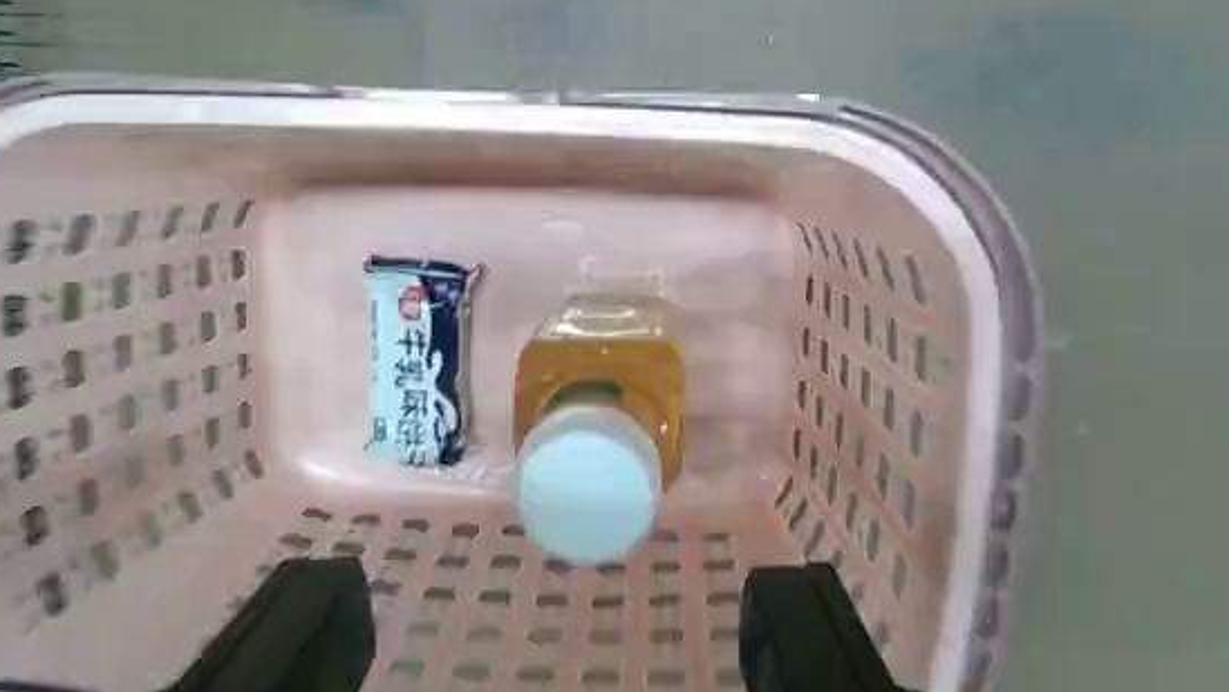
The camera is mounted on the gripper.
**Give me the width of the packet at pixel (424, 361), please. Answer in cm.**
roughly 4.0 cm

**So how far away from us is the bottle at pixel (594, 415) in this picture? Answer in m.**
roughly 0.240 m

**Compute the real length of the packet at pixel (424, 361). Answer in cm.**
roughly 8.9 cm

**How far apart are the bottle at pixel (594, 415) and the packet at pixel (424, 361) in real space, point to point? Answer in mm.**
roughly 149 mm

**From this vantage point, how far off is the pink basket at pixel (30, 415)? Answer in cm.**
roughly 26.0 cm

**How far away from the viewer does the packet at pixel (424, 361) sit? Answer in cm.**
roughly 36.8 cm

